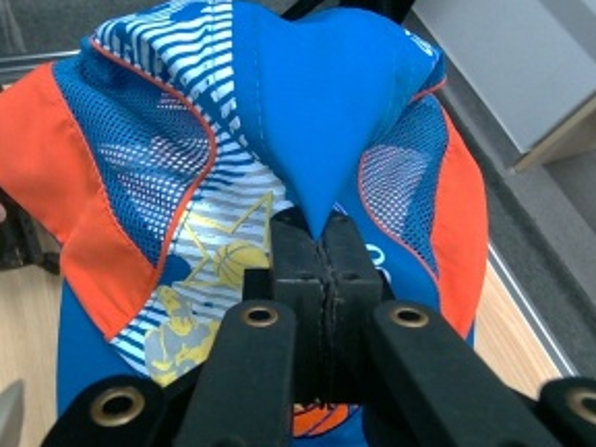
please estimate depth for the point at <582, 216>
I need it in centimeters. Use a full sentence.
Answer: In this image, the depth of the point at <582, 216> is roughly 157.3 cm.
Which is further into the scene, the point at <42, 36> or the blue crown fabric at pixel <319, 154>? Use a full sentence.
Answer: Seen from the camera, of the point at <42, 36> and the blue crown fabric at pixel <319, 154> the further one is the point at <42, 36>.
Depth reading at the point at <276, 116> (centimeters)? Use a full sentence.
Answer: The z-distance from the camera to the point at <276, 116> is 11.4 cm.
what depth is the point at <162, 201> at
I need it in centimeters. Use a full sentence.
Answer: The range from the camera to the point at <162, 201> is 13.2 cm.
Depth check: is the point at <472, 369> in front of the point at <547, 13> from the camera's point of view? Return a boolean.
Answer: true
